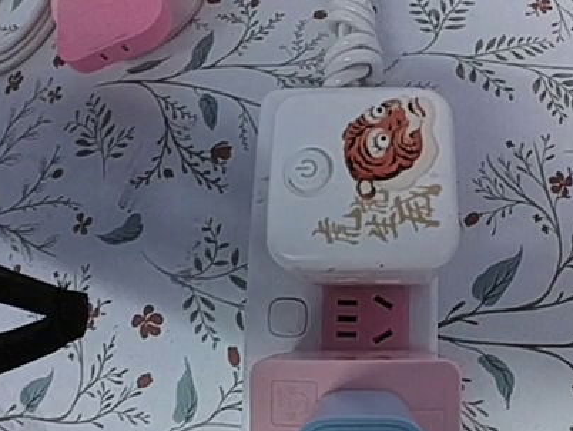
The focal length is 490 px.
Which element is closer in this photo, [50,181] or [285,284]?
[285,284]

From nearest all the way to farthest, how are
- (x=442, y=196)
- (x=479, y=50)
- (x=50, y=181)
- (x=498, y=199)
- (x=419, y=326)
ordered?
(x=442, y=196), (x=419, y=326), (x=498, y=199), (x=479, y=50), (x=50, y=181)

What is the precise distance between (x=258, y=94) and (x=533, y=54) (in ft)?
0.501

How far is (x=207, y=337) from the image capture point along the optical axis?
227mm

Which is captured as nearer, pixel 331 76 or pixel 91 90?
pixel 331 76

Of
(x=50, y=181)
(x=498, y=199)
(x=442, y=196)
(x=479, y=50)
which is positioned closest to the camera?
(x=442, y=196)

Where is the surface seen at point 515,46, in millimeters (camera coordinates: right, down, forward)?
(123, -95, 236)

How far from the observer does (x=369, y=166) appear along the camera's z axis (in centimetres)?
13.9

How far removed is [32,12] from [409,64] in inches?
10.10

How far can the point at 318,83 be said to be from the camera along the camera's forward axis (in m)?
0.250

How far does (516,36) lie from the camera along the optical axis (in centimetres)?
23.7

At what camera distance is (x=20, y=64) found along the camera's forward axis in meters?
0.299

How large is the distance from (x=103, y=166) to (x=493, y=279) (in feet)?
0.701

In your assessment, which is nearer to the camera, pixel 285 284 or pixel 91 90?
pixel 285 284

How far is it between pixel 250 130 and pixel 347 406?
17.8 cm

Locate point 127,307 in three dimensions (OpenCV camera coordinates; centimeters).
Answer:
(-8.2, 4.6, 23.8)

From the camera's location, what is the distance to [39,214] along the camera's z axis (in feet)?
0.864

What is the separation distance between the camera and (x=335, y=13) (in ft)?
0.819

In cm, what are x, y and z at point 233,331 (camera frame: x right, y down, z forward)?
(-2.6, 5.4, 22.5)

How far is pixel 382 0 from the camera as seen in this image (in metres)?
0.257

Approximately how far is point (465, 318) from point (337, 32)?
0.164 metres

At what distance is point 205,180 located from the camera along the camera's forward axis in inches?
9.74
